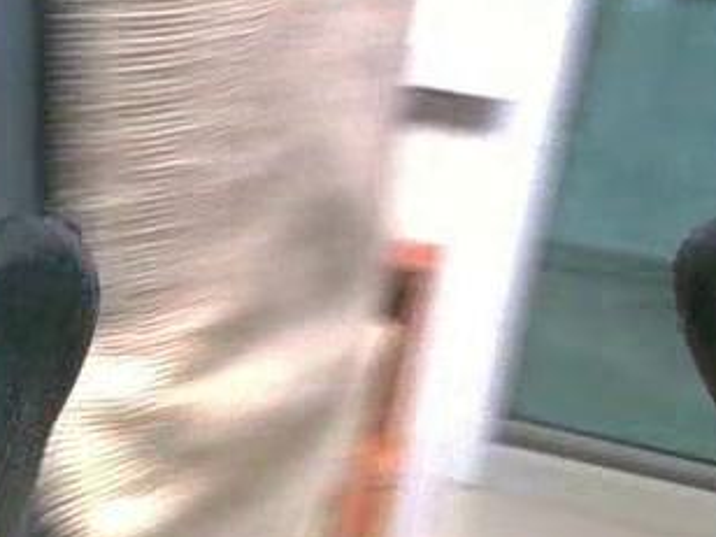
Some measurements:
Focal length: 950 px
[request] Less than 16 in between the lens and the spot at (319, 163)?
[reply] Yes
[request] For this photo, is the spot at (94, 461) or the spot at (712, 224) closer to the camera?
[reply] The spot at (712, 224)
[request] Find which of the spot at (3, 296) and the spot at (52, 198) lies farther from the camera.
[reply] The spot at (52, 198)
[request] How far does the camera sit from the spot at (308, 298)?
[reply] 8.9 in
